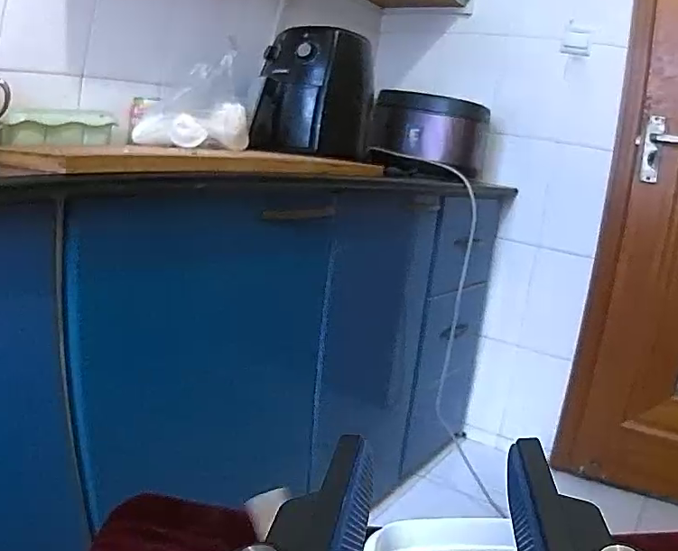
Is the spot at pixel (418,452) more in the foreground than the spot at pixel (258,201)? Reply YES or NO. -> NO
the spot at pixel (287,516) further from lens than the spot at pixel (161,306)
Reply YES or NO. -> NO
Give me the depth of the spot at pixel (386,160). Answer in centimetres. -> 137.5 centimetres
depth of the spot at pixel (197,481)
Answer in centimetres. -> 75.5 centimetres
